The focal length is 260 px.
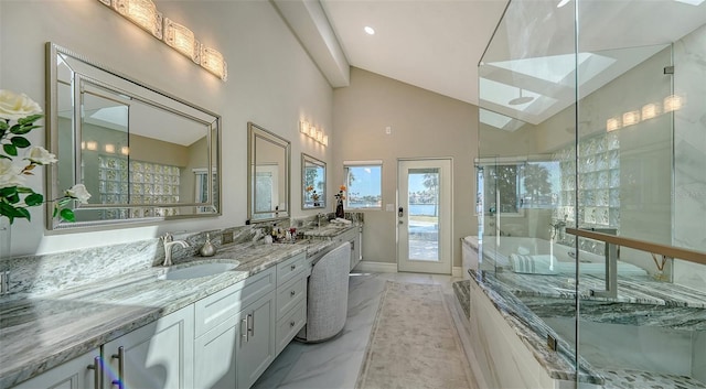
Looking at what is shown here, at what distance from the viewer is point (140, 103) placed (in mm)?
1453

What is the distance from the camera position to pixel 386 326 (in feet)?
8.63

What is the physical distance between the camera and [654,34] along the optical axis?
182 centimetres

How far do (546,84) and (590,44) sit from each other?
0.34 m

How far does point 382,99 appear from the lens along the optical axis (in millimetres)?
4707

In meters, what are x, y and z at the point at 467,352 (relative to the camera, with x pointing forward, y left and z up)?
(2.18, -0.95, -1.31)

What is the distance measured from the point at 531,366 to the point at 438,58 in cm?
342

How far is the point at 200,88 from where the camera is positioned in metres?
1.87

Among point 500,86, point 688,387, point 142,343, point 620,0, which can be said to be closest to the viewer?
point 142,343

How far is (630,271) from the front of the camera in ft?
5.22

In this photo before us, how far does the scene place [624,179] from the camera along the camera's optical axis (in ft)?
6.52

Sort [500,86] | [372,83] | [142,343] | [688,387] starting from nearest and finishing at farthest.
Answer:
[142,343]
[688,387]
[500,86]
[372,83]

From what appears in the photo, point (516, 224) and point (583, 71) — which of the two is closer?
point (583, 71)

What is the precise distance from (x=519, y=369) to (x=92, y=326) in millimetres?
1679

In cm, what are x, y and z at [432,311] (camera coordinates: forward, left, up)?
(300, -92, -134)

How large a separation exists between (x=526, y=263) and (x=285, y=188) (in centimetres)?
248

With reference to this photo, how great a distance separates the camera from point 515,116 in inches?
99.0

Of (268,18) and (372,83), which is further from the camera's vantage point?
(372,83)

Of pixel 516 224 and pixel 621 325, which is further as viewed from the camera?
pixel 516 224

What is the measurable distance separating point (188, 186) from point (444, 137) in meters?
3.90

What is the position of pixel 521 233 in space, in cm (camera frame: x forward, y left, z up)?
(231, -148, -34)

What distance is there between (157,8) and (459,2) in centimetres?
234

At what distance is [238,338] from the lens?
55.2 inches
